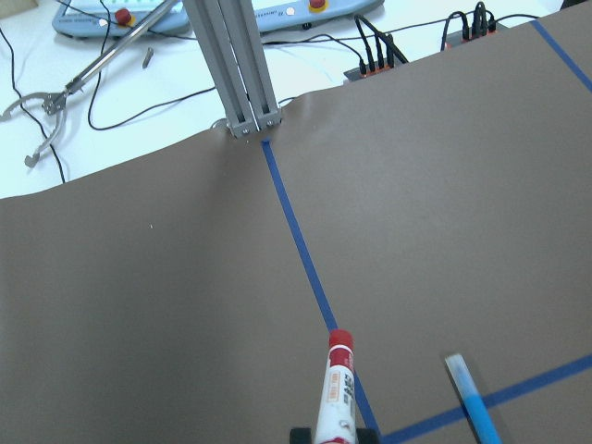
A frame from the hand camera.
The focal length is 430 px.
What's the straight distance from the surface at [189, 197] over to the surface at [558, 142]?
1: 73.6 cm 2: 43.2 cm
2
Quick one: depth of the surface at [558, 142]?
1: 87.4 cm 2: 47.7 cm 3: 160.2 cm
2
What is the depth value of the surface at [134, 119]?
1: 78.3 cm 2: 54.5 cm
1
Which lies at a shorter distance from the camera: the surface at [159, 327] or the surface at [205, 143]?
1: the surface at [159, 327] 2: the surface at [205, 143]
1
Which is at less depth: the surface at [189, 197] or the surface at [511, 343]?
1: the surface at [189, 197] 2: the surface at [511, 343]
2
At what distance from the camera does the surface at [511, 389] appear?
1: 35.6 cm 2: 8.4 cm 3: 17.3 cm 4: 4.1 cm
1
